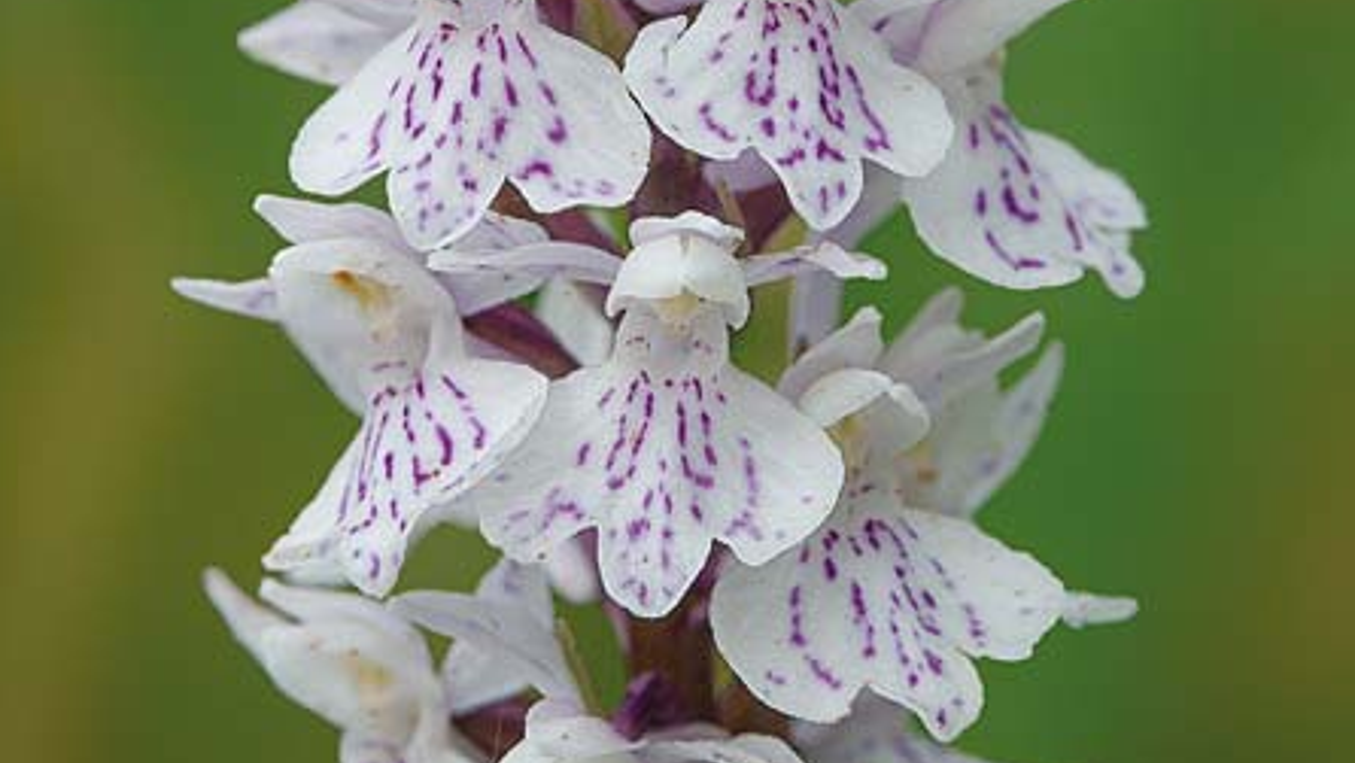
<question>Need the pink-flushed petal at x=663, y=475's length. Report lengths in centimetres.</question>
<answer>1.1 centimetres.</answer>
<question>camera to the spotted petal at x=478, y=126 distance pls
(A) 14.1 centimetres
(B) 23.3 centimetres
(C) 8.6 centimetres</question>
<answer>(A) 14.1 centimetres</answer>
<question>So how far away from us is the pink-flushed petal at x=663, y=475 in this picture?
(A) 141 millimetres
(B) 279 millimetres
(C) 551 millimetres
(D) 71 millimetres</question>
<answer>(A) 141 millimetres</answer>
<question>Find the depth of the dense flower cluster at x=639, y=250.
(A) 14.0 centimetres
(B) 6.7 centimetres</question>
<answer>(A) 14.0 centimetres</answer>
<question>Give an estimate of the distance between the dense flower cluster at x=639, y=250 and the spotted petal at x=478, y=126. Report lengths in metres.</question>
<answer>0.006 metres.</answer>
